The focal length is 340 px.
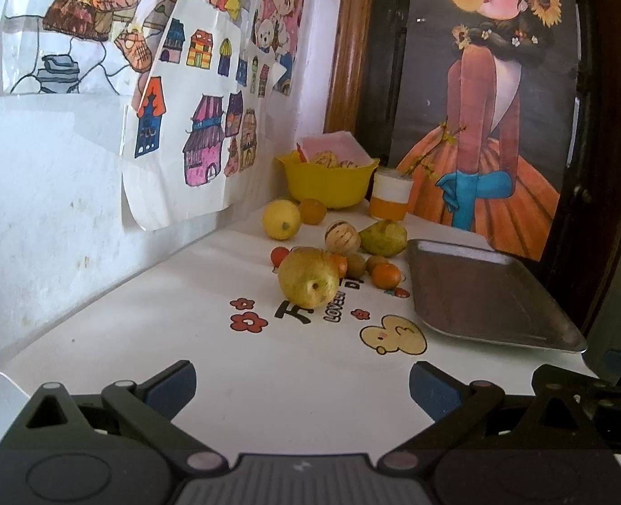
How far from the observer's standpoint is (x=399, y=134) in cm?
93.8

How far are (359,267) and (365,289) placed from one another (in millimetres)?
28

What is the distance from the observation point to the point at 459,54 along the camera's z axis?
811 millimetres

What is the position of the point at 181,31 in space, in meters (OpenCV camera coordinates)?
(-0.128, -0.229, 0.268)

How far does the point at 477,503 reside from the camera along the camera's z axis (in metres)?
0.040

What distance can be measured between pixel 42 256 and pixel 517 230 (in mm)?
1151

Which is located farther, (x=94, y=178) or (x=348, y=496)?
(x=94, y=178)

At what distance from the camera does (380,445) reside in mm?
163

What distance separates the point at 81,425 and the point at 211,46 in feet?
1.268

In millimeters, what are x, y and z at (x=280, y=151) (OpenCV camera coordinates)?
(-64, -219, 701)

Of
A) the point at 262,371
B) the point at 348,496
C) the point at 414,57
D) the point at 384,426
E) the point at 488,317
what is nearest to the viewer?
the point at 348,496

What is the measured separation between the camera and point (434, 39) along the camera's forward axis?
0.814 meters

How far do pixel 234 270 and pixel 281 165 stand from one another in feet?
1.367

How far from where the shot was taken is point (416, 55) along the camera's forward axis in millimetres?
845

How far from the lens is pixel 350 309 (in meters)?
0.309

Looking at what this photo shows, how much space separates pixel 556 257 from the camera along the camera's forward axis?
917 mm

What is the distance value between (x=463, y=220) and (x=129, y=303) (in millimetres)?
969

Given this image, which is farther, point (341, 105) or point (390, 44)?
point (390, 44)

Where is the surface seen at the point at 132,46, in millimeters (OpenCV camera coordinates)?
(-151, -183, 219)

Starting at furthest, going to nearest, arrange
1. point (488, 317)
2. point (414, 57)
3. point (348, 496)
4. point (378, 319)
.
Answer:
1. point (414, 57)
2. point (488, 317)
3. point (378, 319)
4. point (348, 496)

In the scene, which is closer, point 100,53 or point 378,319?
point 100,53

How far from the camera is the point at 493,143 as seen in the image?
2.874 feet

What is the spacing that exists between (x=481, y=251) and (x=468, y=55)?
2.273ft
